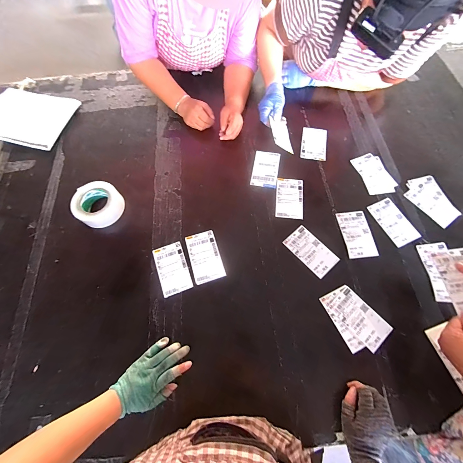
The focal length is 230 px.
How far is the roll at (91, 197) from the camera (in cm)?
66.7
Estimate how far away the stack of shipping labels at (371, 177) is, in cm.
75.9
